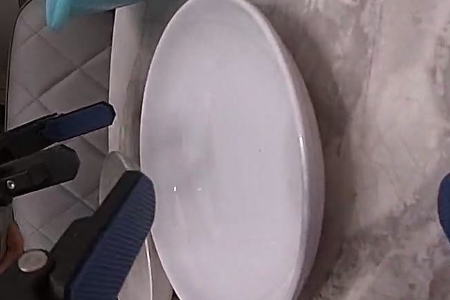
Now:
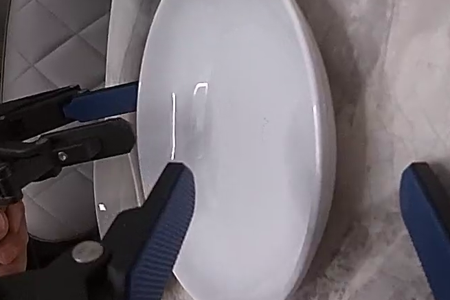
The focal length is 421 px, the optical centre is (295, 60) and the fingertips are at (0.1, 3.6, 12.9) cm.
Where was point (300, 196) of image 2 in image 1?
[291, 221]
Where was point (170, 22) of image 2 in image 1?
[168, 61]
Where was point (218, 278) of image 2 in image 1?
out of view
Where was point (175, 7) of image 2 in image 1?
[172, 47]
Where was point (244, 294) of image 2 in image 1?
out of view
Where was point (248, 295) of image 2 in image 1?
out of view
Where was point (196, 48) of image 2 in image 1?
[192, 85]
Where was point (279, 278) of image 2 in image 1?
[275, 298]
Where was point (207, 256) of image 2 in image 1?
[208, 280]
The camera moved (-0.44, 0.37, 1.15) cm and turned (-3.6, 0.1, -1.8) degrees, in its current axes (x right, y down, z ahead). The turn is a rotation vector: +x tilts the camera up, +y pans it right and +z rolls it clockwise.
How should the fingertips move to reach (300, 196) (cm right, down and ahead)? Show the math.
In image 1: (291, 221)
Lens distortion: too large to triangulate
Depth by eye ≈ 15.8 cm
Right of the camera ≈ 0.2 cm
Down from the camera ≈ 5.3 cm
Offset = (right, down, depth) − fingertips = (0.2, 5.3, 15.8) − (0.1, 3.6, 12.9) = (0.1, 1.7, 2.9) cm
Would the fingertips close on that exact spot? no
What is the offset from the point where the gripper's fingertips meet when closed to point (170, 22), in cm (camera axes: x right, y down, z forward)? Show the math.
In image 1: (168, 61)
Lens distortion: small
Without the rotation = (168, 61) rotated by (3.6, -0.1, 1.8) degrees = (167, 30)
Disparity in y = 30 − 22 = 8 px, too small to triangulate
Depth by eye ≈ 22.6 cm
Right of the camera ≈ -6.9 cm
Down from the camera ≈ -2.1 cm
Offset = (right, down, depth) − fingertips = (-6.9, -2.1, 22.6) − (0.1, 3.6, 12.9) = (-7.0, -5.7, 9.7) cm
Would the fingertips close on that exact spot? no
